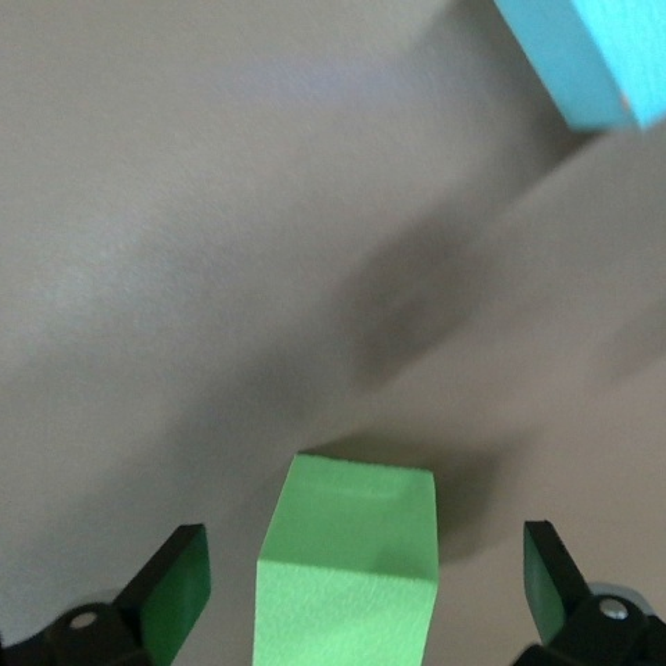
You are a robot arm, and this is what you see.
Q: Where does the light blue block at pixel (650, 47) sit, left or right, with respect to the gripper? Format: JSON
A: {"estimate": "right"}
